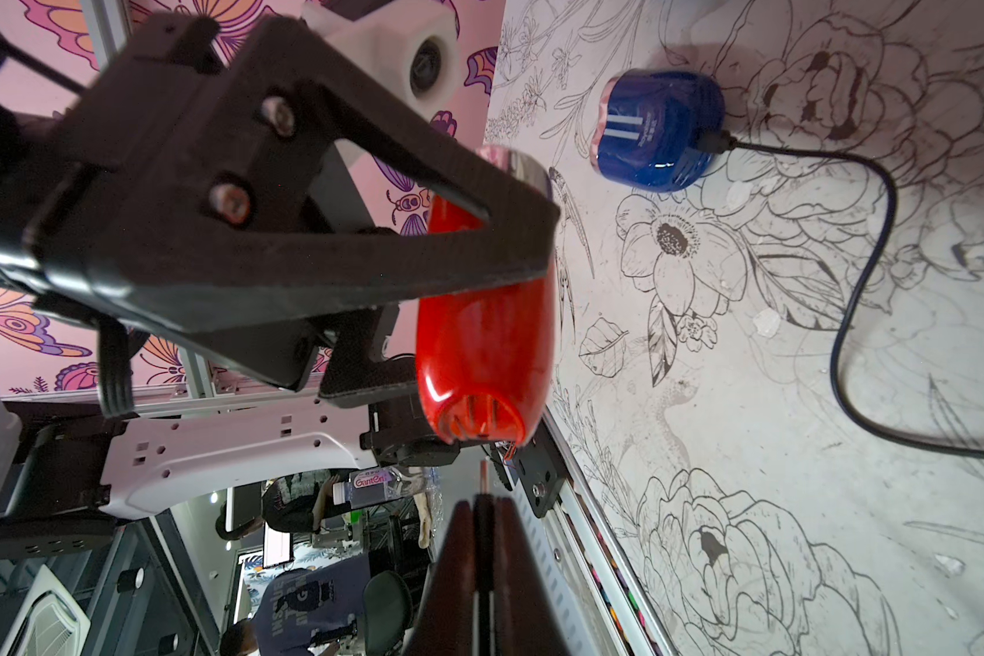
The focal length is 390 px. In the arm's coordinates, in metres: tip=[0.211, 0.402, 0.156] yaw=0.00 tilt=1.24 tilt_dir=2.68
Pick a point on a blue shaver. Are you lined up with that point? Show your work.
Blue shaver: at (659, 129)
Spot straight below the gripper: (854, 443)
Offset right in the picture ~ -0.064 m
Offset up in the picture ~ 0.126 m
Picture right, in the arm's axes = (cos(yaw), sin(yaw)) = (cos(0.00), sin(0.00)) = (1.000, 0.000)
Picture up, in the arm's axes = (-sin(yaw), cos(yaw)) = (0.000, 1.000)
Move = offset right * picture right + offset up * picture up = -0.064 * (1.000, 0.000) + 0.126 * (0.000, 1.000) = (-0.064, 0.126) m
New position = tip + move = (0.211, 0.402) + (-0.064, 0.126) = (0.147, 0.528) m
Distance to move = sqrt((-0.064)**2 + 0.126**2) = 0.141 m
Lined up (within 0.02 m)? 0.141 >= 0.02, so no
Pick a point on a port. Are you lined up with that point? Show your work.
Port: at (478, 420)
Spot straight below the gripper: (854, 443)
Offset right in the picture ~ 0.006 m, ignoring height (the point only appears left of the landing spot because of the viewpoint)
Offset up in the picture ~ 0.026 m
Picture right, in the arm's axes = (cos(yaw), sin(yaw)) = (cos(0.00), sin(0.00)) = (1.000, 0.000)
Picture up, in the arm's axes = (-sin(yaw), cos(yaw)) = (0.000, 1.000)
Move = offset right * picture right + offset up * picture up = 0.006 * (1.000, 0.000) + 0.026 * (0.000, 1.000) = (0.006, 0.026) m
New position = tip + move = (0.211, 0.402) + (0.006, 0.026) = (0.217, 0.428) m
Distance to move = sqrt(0.006**2 + 0.026**2) = 0.027 m
Lined up (within 0.02 m)? 0.027 >= 0.02, so no
